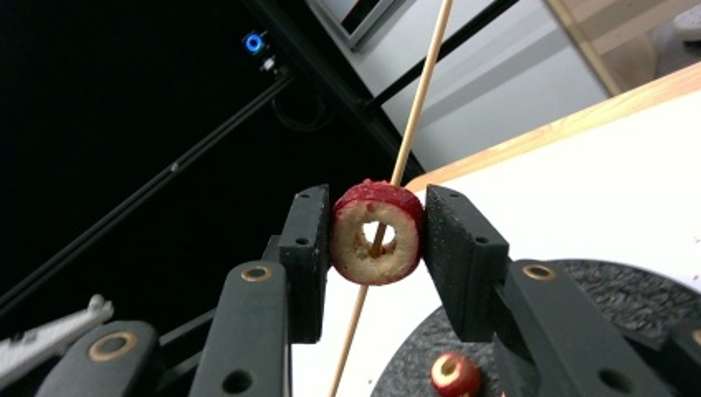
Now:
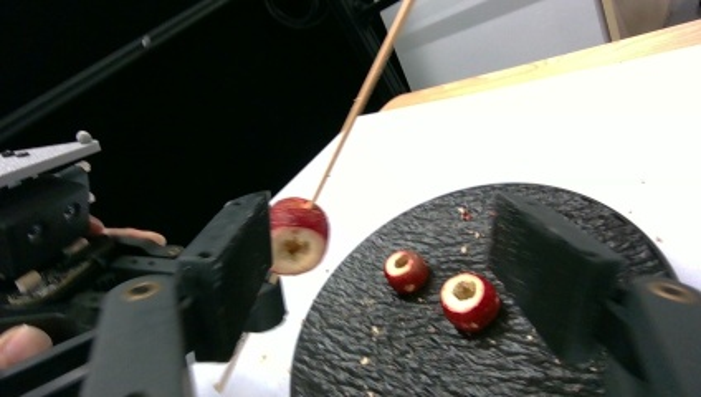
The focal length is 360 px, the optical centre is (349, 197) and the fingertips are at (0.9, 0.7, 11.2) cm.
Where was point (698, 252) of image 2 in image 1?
out of view
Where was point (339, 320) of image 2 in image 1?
out of view
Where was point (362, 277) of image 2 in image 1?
[408, 388]
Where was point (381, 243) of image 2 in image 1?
[422, 345]
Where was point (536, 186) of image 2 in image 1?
[578, 261]
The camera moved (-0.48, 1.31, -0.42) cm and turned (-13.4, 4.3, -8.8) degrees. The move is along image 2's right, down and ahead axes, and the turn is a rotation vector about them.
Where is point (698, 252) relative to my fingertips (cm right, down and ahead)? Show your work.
Same point in image 1: out of view, so can't triangulate
Depth by eye ≈ 17.1 cm
Right of the camera = (x - centre x) × depth / focal length = (698 - 349) × 17.1 / 360 = 16.6 cm
Down from the camera = (y - centre y) × depth / focal length = (252 - 197) × 17.1 / 360 = 2.6 cm
Offset = (right, down, depth) - fingertips = (16.6, 2.6, 17.1) - (0.9, 0.7, 11.2) = (15.7, 1.9, 5.9) cm
If I closed now, would that point be between the fingertips? no
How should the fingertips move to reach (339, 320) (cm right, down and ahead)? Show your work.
Same point in image 1: out of view, so can't triangulate
Depth by eye ≈ 25.1 cm
Right of the camera = (x - centre x) × depth / focal length = (339 - 349) × 25.1 / 360 = -0.7 cm
Down from the camera = (y - centre y) × depth / focal length = (320 - 197) × 25.1 / 360 = 8.6 cm
Offset = (right, down, depth) - fingertips = (-0.7, 8.6, 25.1) - (0.9, 0.7, 11.2) = (-1.6, 7.9, 13.9) cm
If I closed now, would that point be between the fingertips? no
